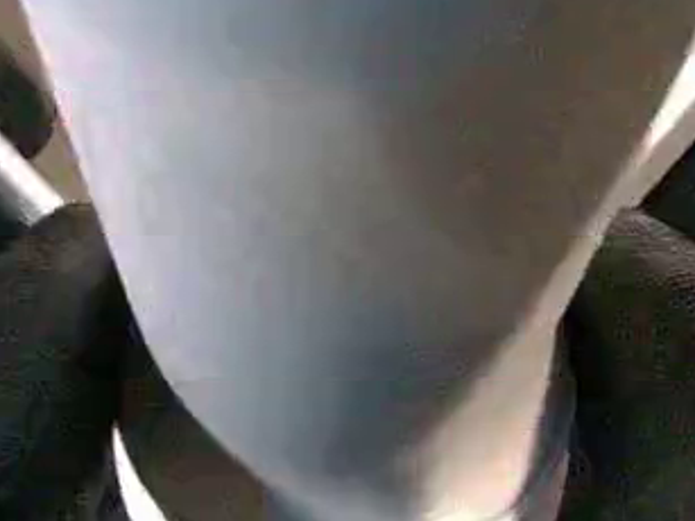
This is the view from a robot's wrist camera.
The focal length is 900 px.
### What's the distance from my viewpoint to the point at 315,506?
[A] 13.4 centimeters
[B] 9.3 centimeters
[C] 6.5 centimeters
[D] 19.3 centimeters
B

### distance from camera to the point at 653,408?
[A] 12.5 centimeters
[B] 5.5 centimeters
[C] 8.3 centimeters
C

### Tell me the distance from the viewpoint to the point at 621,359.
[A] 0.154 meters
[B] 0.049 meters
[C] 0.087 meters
C

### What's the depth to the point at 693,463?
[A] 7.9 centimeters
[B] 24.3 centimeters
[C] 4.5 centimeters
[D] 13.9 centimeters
A

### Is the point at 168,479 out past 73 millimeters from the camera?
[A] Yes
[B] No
A

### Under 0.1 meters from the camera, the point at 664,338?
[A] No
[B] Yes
B

